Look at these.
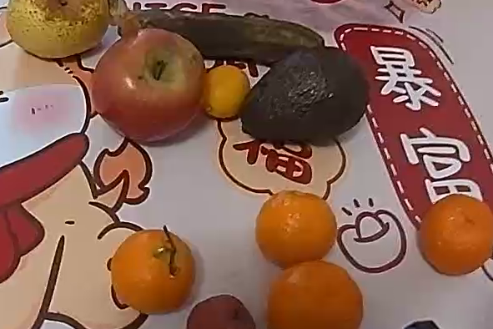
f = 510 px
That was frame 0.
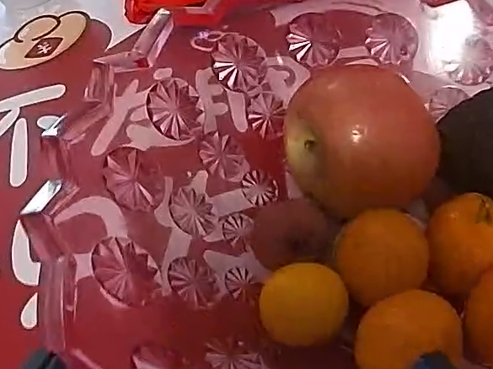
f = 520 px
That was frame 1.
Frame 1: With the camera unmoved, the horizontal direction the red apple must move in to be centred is left.
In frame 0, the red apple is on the left.
